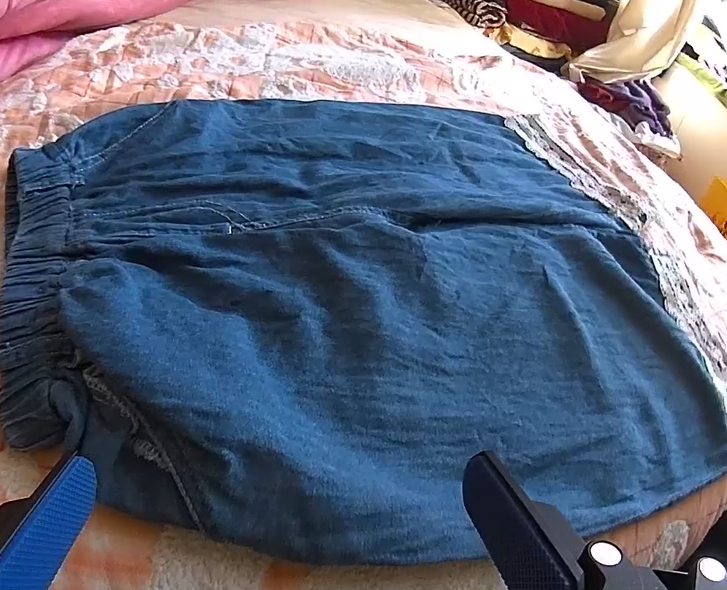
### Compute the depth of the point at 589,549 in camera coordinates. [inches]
About 2.7 inches

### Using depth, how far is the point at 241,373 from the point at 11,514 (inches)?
About 4.3 inches

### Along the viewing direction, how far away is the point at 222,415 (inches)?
About 5.6 inches

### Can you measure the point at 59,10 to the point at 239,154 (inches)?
About 19.0 inches

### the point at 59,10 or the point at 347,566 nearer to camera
The point at 347,566

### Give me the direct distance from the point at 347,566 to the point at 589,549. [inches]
About 4.5 inches

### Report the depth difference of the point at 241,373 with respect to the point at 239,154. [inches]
About -4.3 inches

